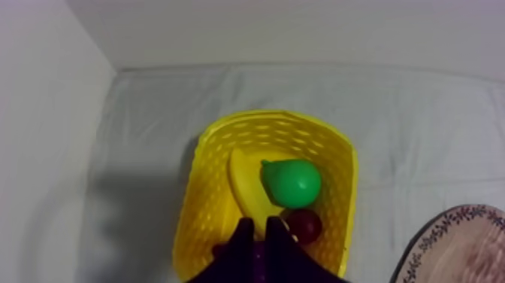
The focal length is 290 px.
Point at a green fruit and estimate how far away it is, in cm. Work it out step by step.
Position in the image: (291, 176)
Endpoints: (264, 184), (320, 184)
Size in pixels = 320 - 264 = 56 px
Physical size ≈ 7.7 cm
Depth = focal length * physical size / size in pixels = 290 * 7.7 / 56 = 39.9 cm
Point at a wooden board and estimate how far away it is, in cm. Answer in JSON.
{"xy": [455, 254], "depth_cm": 35.1}
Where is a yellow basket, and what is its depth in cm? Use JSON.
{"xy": [276, 135], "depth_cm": 38.6}
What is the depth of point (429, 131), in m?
0.430
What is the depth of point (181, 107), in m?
0.486
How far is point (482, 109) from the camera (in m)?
0.427
